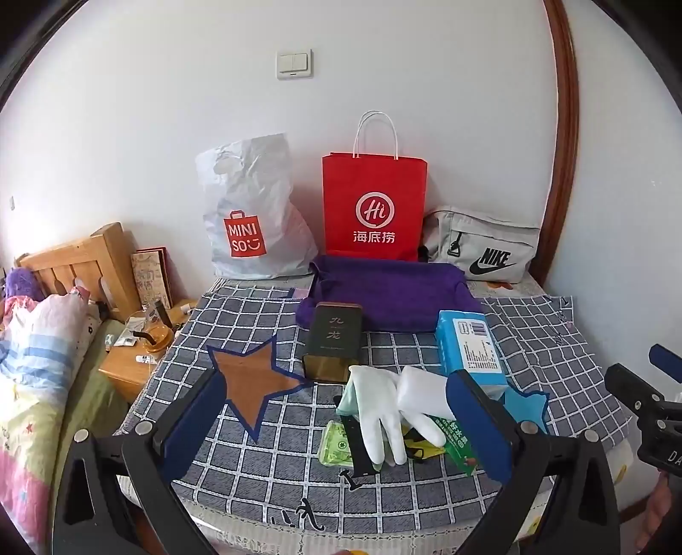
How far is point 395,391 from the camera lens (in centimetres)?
28.3

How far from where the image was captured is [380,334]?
0.465 meters

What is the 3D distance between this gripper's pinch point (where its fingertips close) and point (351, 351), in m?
0.227

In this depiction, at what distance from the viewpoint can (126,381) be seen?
539 mm

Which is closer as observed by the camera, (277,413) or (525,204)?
(277,413)

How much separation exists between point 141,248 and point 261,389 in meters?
0.768

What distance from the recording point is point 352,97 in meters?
0.503

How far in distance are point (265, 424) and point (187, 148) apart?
0.719m

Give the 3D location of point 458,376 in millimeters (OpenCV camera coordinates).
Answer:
(51, 33, 98)

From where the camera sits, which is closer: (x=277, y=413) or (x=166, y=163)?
(x=277, y=413)

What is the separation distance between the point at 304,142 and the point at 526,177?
0.657 metres

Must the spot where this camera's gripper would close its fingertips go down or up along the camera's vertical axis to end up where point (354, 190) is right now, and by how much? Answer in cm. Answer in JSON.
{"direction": "up", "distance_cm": 26.5}

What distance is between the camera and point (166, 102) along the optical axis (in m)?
0.475

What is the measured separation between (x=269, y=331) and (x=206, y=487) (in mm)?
299

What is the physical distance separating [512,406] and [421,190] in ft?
1.525

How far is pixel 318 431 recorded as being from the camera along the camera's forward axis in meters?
0.311

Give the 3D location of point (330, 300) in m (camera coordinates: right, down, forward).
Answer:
(-0.012, 0.008, 0.536)

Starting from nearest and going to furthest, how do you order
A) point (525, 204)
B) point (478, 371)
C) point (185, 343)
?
point (478, 371)
point (185, 343)
point (525, 204)

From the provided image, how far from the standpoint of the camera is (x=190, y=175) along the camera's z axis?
61.2 centimetres

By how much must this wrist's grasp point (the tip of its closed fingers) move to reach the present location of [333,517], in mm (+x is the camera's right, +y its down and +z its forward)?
(-4, 210, 84)

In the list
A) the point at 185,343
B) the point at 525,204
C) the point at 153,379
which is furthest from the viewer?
the point at 525,204

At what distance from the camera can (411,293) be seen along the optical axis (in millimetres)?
564

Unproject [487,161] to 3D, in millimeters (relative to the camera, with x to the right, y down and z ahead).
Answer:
(421, -378, 571)

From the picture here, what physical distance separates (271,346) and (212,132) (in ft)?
1.911

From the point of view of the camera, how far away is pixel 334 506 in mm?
227

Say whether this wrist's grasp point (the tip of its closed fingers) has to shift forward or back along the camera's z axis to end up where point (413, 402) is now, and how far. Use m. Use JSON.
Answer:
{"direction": "forward", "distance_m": 0.137}

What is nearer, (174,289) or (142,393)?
(142,393)
